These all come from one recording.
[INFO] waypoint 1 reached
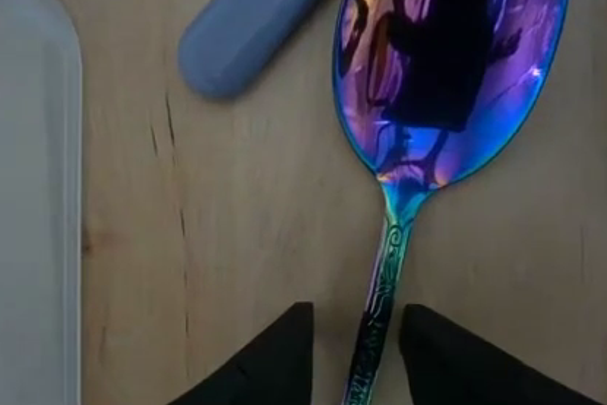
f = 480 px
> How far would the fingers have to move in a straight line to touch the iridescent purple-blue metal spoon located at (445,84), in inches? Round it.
2 inches.
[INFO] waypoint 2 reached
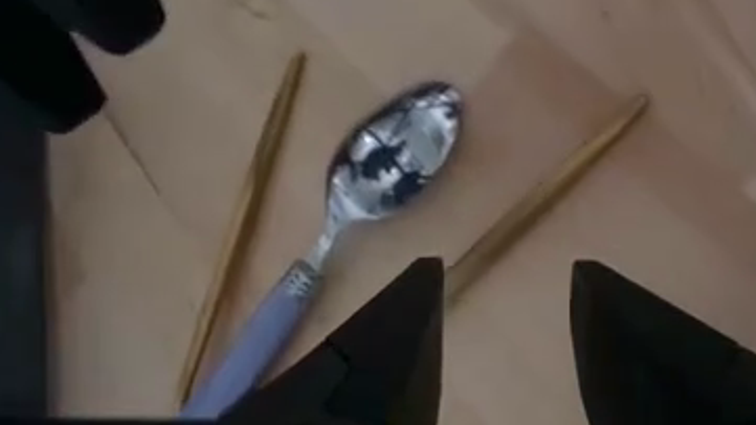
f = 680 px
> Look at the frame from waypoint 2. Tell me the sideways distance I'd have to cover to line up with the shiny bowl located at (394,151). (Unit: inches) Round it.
1 inch left.
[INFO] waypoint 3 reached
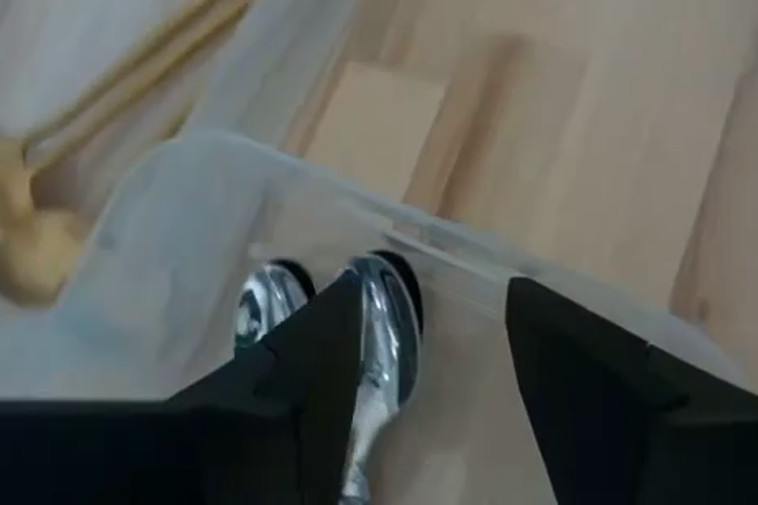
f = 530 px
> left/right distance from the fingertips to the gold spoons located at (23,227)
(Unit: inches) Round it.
6 inches left.
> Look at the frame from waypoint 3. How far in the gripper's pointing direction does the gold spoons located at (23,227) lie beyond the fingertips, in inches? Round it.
3 inches.
